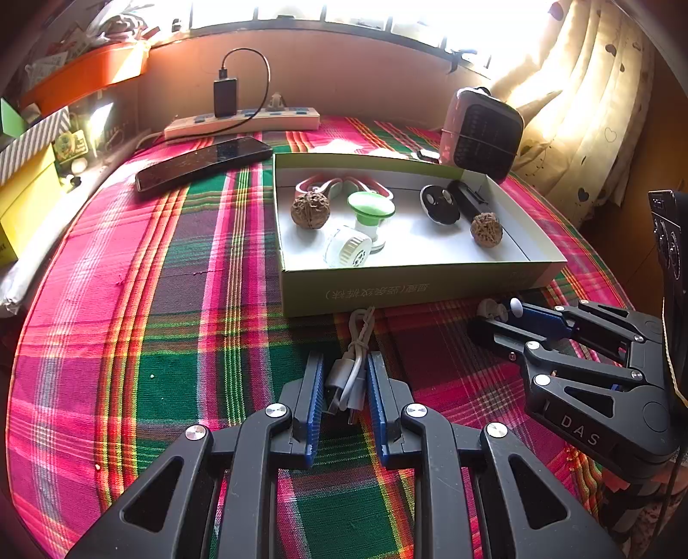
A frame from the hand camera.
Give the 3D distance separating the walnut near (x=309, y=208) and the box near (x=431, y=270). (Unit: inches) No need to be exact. 4 inches
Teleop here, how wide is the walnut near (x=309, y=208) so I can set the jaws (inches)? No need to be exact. 1 inch
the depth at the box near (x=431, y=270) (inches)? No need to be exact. 5 inches
